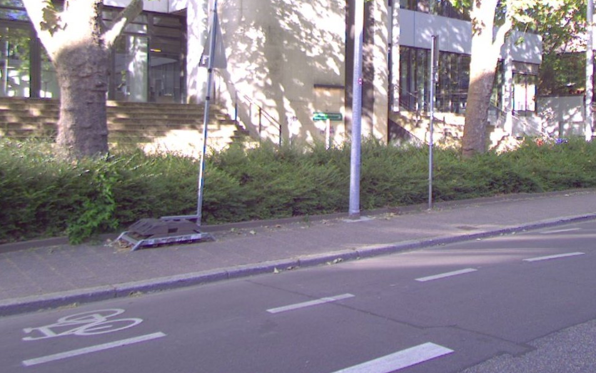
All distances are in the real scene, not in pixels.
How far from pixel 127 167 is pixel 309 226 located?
2.85 metres

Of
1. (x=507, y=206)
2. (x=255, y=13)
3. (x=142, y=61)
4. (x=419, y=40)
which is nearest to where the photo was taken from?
(x=507, y=206)

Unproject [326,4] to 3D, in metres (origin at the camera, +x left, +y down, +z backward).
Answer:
(-0.94, -5.77, -20.08)

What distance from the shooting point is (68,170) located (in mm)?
8119

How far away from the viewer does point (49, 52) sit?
871 centimetres

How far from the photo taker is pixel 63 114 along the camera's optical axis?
8.73 metres

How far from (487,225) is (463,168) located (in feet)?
10.5

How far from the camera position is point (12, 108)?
15.1 m

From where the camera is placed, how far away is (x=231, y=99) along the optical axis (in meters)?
19.2

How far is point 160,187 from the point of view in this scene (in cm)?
876

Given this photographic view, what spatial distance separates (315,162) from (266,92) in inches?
304

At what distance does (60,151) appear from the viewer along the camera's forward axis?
840cm

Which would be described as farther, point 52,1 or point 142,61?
point 142,61

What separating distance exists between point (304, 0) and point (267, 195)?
11.3 meters

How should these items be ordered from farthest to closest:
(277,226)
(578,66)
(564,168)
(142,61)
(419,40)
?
(578,66) → (419,40) → (142,61) → (564,168) → (277,226)

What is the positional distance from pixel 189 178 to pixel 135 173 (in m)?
0.86

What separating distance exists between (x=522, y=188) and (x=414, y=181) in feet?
11.4

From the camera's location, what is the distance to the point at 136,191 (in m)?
8.55

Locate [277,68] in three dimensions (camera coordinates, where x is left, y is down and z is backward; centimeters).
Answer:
(62, -353, -1921)

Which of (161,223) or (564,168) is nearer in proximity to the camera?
(161,223)

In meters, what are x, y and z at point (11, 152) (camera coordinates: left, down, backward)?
(3.70, -0.44, -8.34)

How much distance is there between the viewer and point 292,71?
1952cm

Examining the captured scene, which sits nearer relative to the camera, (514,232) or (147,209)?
(147,209)
